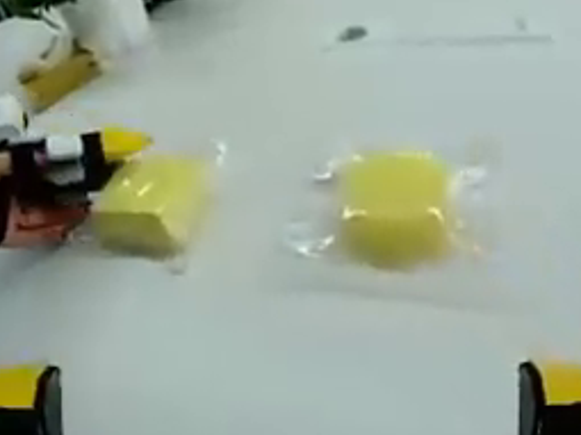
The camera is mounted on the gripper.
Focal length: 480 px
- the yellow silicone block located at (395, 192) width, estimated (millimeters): 70
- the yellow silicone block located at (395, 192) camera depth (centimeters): 31.5
